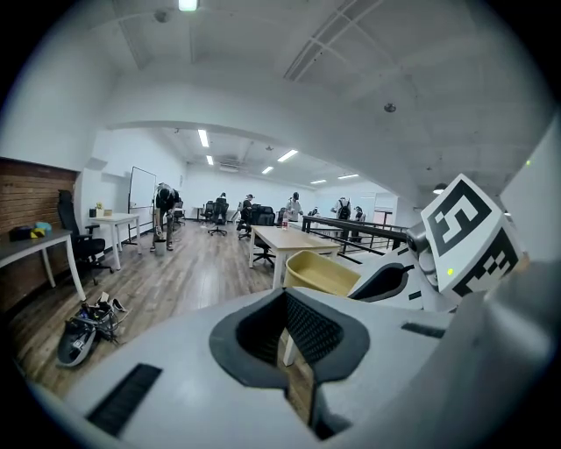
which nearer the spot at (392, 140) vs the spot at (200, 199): The spot at (392, 140).
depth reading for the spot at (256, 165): 612 centimeters.
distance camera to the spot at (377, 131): 254 centimeters.
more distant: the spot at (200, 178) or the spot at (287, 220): The spot at (200, 178).
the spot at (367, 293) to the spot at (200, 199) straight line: 719 centimeters.
